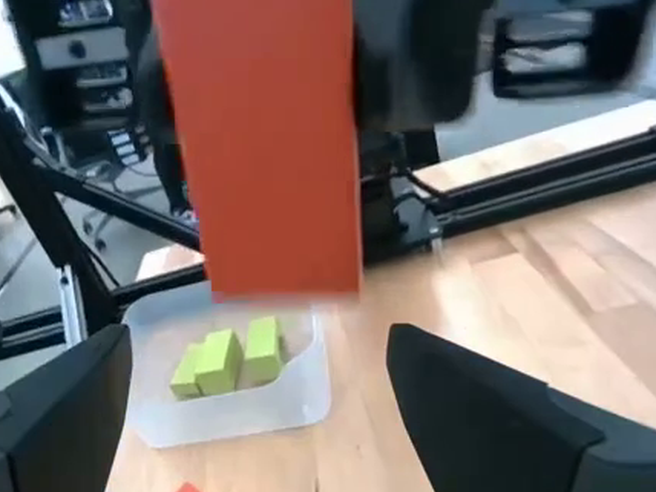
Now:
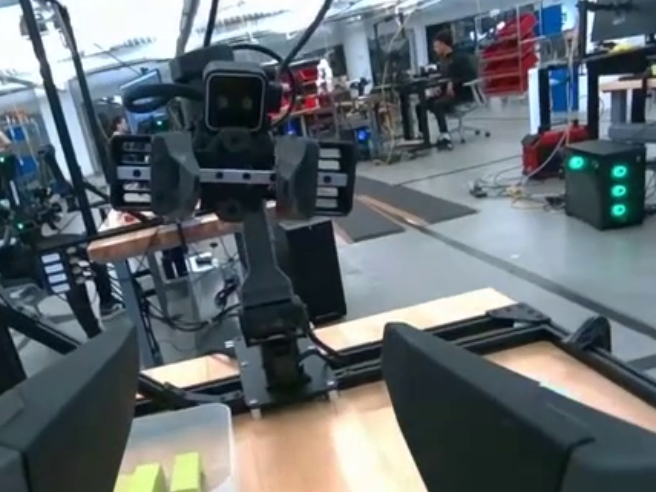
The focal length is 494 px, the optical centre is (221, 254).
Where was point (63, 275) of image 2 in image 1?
[131, 145]
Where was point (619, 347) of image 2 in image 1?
out of view
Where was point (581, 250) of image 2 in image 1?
out of view
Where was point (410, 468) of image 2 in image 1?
[542, 326]
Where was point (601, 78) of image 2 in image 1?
out of view
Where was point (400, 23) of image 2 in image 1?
out of view
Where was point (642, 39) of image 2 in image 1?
out of view
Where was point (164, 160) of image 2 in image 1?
moved
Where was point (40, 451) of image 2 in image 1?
on the gripper
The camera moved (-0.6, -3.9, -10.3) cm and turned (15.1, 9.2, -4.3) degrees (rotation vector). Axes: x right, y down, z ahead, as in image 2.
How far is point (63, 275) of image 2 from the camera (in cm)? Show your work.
In image 1: (131, 145)
Lens distortion: small
Corrected for the turn = (131, 145) rotated by (-15.1, -9.2, 4.3) degrees = (53, 266)
Shift in x = 53 - 63 = -10 px
Pixels from centre = 53 - 221 = -168 px
Depth = (focal length * move right - pixels from centre * move ahead) / shift = (494 * (-0.6) - (-168) * (-10.3)) / (-10) = (-296.4 - 1730.4) / (-10) = -2026.8 / (-10) = 202.7 cm
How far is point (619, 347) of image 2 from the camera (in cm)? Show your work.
In image 1: out of view, so can't triangulate
Depth by eye ~ 195.7 cm
